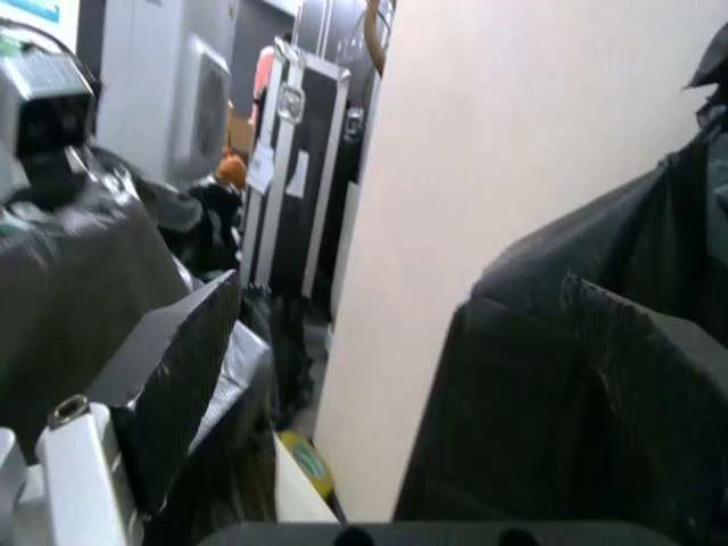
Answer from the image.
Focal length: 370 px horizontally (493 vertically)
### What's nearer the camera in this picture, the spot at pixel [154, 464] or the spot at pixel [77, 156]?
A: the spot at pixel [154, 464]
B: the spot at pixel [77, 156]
A

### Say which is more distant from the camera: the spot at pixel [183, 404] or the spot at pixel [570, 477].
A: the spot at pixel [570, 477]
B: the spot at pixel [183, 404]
A

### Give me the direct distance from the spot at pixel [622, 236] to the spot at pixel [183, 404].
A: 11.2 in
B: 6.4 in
A

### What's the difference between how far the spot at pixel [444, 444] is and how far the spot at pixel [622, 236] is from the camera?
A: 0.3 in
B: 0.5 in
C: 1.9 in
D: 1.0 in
C

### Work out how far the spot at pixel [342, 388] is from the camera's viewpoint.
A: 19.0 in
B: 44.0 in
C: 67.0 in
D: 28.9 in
D

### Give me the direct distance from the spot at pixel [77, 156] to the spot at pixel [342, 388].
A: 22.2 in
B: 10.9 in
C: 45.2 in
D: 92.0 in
A

